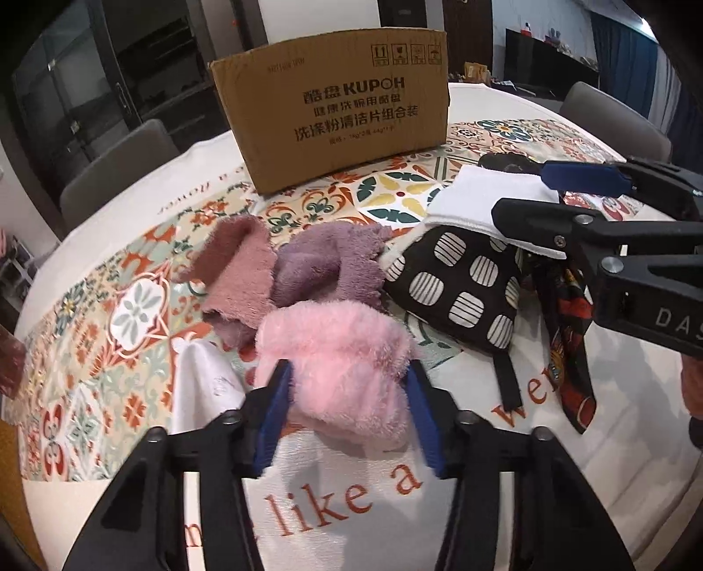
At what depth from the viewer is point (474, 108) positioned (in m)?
0.387

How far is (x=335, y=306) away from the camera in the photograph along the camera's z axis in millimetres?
111

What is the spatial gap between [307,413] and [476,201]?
12.9cm

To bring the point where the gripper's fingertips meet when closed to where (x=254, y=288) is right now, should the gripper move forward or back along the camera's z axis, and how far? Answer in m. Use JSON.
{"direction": "forward", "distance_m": 0.022}

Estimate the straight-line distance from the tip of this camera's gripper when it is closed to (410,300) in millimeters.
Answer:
50

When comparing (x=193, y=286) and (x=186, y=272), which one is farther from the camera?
(x=193, y=286)

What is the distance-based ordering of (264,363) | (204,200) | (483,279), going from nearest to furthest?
1. (264,363)
2. (483,279)
3. (204,200)

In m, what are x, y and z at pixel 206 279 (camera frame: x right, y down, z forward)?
(-0.105, -0.015, 0.180)

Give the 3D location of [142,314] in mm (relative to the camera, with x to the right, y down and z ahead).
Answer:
(-189, 14, 194)

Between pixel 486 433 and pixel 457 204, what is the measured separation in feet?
0.359

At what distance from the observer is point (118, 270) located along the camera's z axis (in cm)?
24.2

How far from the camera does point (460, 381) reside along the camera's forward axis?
13.5 cm

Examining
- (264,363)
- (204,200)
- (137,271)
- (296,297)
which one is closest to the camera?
(264,363)

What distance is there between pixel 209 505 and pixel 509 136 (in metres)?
0.484

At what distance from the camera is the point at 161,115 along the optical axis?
1930 mm

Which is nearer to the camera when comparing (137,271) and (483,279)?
(483,279)

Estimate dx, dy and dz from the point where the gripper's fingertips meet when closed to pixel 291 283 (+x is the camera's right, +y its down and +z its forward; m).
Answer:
(-0.034, -0.044, 0.028)

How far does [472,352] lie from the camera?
0.143m

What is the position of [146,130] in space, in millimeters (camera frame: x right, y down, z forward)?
(-466, -389, 396)

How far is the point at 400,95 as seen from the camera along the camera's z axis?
21.1cm

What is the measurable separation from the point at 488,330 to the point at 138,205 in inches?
20.16

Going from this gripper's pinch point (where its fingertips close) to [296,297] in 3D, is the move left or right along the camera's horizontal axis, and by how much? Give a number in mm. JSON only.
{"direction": "left", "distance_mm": 31}

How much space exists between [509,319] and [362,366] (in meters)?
0.092

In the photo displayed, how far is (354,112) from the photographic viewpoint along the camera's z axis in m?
0.214

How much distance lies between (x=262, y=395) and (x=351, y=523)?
0.280ft

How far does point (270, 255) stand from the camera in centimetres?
15.8

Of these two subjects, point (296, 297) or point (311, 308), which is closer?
point (311, 308)
